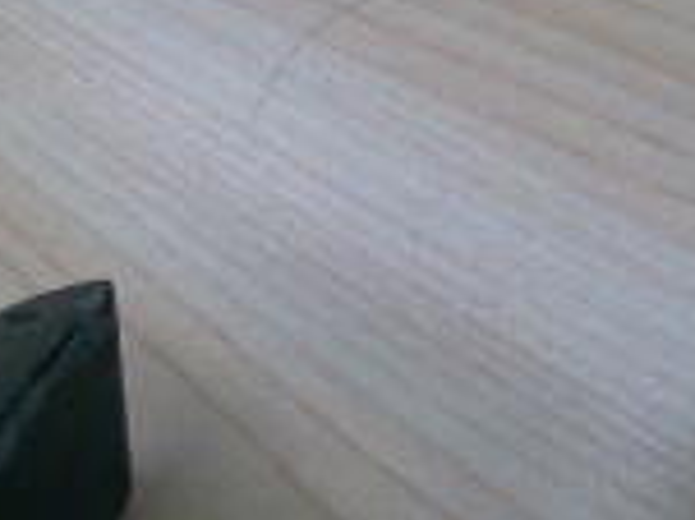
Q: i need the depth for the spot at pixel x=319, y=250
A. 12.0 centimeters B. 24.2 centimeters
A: A. 12.0 centimeters
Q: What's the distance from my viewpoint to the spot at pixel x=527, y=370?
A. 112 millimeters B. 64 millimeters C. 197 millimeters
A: A. 112 millimeters
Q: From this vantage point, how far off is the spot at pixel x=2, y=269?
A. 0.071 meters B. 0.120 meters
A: B. 0.120 meters
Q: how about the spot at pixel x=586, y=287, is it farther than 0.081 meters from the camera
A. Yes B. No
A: A. Yes
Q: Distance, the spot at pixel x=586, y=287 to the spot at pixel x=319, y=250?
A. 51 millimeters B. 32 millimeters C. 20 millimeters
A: B. 32 millimeters
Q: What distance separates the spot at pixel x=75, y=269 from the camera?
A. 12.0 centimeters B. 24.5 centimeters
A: A. 12.0 centimeters
